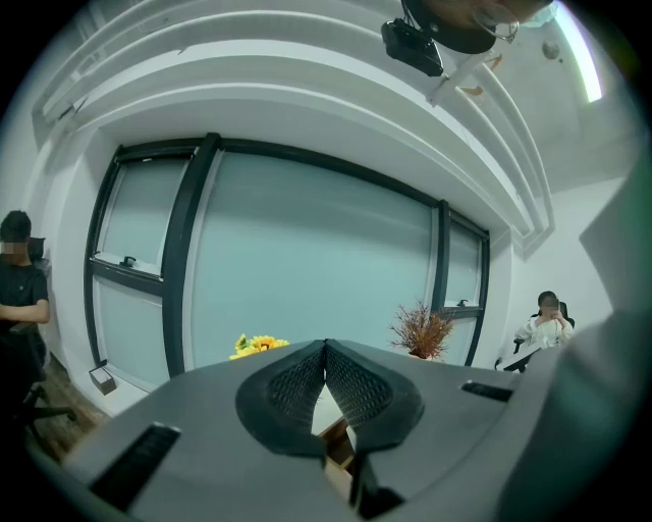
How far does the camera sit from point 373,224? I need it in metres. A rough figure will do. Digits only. 0.93
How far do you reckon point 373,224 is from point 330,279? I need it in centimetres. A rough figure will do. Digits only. 44
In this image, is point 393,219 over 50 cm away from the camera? Yes
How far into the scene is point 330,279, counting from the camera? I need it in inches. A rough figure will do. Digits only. 34
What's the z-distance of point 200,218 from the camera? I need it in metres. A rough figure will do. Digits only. 0.67
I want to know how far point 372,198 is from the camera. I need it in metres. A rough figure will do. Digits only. 0.93
